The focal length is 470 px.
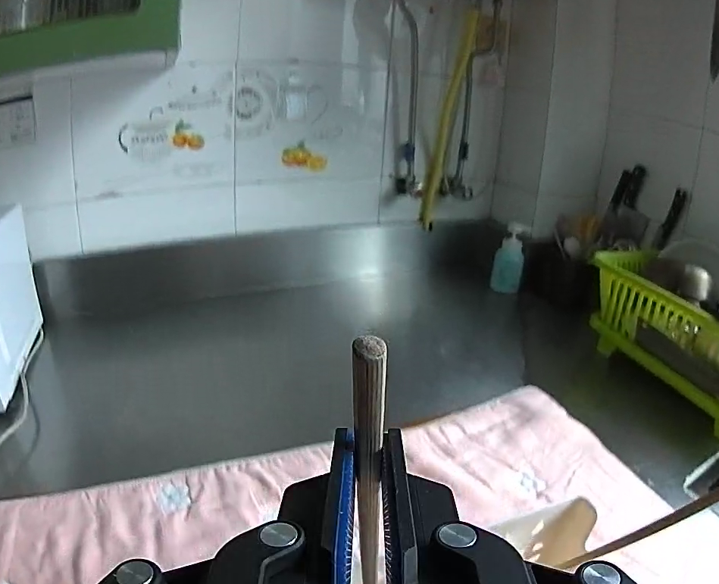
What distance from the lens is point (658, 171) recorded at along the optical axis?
3.032 ft

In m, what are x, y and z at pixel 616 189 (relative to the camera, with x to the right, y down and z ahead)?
(0.645, -0.269, 1.038)

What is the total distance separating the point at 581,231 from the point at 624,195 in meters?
0.15

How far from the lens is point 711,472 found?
1.646ft

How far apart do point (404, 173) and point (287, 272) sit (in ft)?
1.15

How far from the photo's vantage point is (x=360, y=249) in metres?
1.07

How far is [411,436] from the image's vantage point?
0.56m

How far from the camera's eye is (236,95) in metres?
0.85

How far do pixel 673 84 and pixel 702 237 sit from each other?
36.6 centimetres

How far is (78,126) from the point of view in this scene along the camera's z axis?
73.6 centimetres

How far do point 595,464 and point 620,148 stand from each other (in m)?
0.85

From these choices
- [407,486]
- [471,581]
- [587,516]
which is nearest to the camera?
[471,581]

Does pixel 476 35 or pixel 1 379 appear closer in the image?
pixel 1 379

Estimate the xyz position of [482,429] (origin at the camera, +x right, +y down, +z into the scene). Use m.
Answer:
(0.161, 0.177, 0.576)

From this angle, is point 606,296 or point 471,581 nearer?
point 471,581

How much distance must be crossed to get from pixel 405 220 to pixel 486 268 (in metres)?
0.25

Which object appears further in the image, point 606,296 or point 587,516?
point 606,296

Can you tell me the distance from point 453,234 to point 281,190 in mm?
448

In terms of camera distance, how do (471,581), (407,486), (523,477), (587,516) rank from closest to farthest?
(471,581) < (407,486) < (587,516) < (523,477)

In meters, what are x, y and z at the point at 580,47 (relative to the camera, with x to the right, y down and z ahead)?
(0.519, -0.594, 0.916)

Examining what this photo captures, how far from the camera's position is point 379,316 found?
899 millimetres

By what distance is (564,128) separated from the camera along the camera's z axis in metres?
0.99

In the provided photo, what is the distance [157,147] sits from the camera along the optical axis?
82.2 cm
